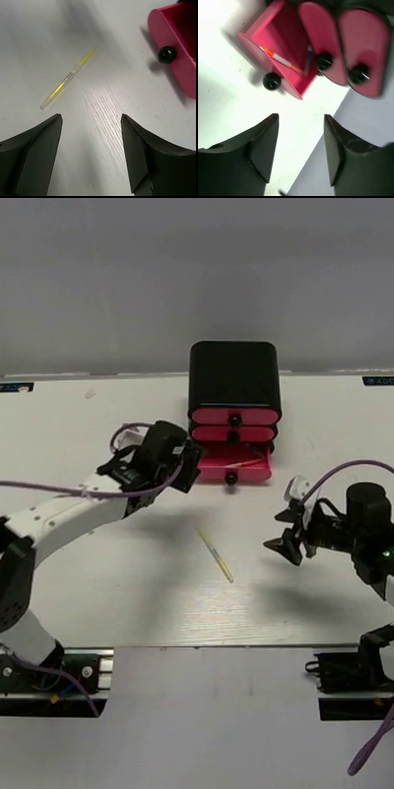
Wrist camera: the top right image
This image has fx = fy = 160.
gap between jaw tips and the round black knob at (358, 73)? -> approximately 11 centimetres
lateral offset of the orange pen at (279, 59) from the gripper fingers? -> 4 centimetres left
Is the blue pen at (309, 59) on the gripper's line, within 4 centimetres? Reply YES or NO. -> NO
